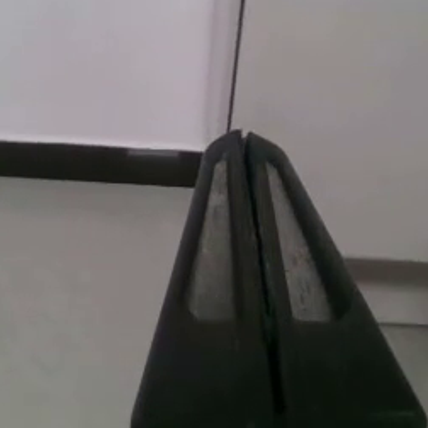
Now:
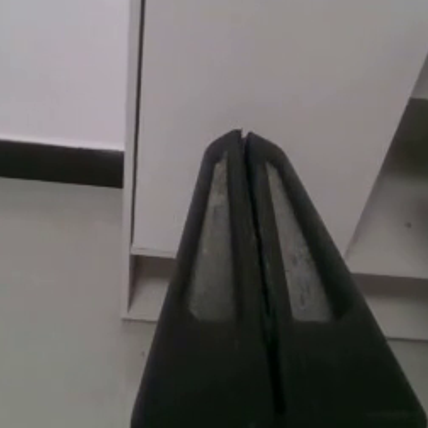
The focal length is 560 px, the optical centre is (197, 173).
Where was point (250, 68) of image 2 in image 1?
[346, 64]
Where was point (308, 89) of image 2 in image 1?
[402, 82]
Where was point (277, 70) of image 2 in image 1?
[373, 65]
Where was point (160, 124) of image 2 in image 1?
[254, 123]
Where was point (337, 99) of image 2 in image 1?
out of view
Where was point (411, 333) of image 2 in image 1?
out of view
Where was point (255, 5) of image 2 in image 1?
[355, 2]
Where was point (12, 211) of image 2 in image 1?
[86, 213]
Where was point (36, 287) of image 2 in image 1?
[117, 287]
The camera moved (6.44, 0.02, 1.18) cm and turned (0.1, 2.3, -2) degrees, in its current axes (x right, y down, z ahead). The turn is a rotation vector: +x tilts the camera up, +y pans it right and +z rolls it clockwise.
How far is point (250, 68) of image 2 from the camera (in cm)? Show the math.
Match in image 1: (346, 64)
Lens distortion: small
Corrected for the turn = (346, 64) rotated by (-0.1, -2.3, 2) degrees = (326, 71)
Shift in x = 326 − 250 = 76 px
Pixels from centre = 326 − 197 = 129 px
Depth = (focal length × move right − pixels from centre × move ahead) / shift = (560 × 6.44 − 129 × 1.18) / 76 = (3606.4 − 152.22) / 76 = 3454.18 / 76 = 45.4 cm
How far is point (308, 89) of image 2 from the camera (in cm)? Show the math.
Match in image 1: (402, 82)
Lens distortion: small
Corrected for the turn = (402, 82) rotated by (-0.1, -2.3, 2) degrees = (380, 91)
Shift in x = 380 − 308 = 72 px
Pixels from centre = 380 − 197 = 183 px
Depth = (focal length × move right − pixels from centre × move ahead) / shift = (560 × 6.44 − 183 × 1.18) / 72 = (3606.4 − 215.94) / 72 = 3390.46 / 72 = 47.1 cm
